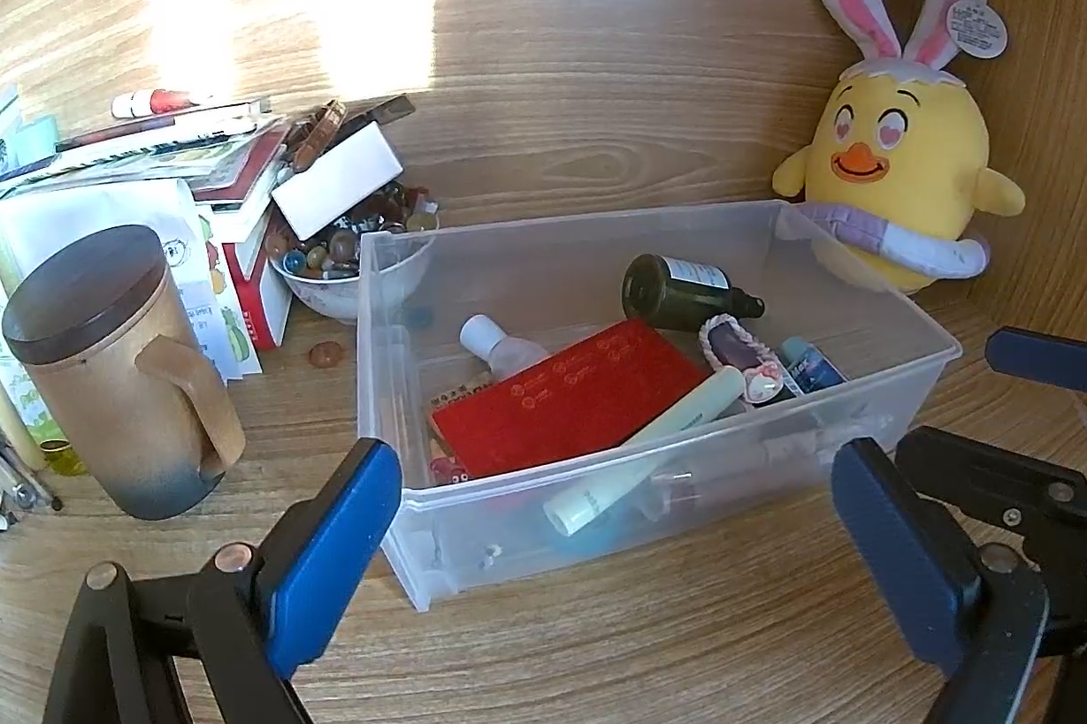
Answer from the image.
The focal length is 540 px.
Toward the dark green bottle @ (669, 293), how far does the red booklet @ (595, 392) need to go in each camera direction: left/right, up/down, forward/back?
A) 3.7 centimeters right, 4.5 centimeters up, 4.7 centimeters forward
B) 3.7 centimeters left, 4.5 centimeters down, 4.7 centimeters forward
C) 3.7 centimeters left, 4.5 centimeters up, 4.7 centimeters forward
D) 3.7 centimeters right, 4.5 centimeters down, 4.7 centimeters forward
Answer: A
Given a 8.3 centimeters finger opening, is the dark green bottle narrow enough?
A) Yes
B) No
Answer: A
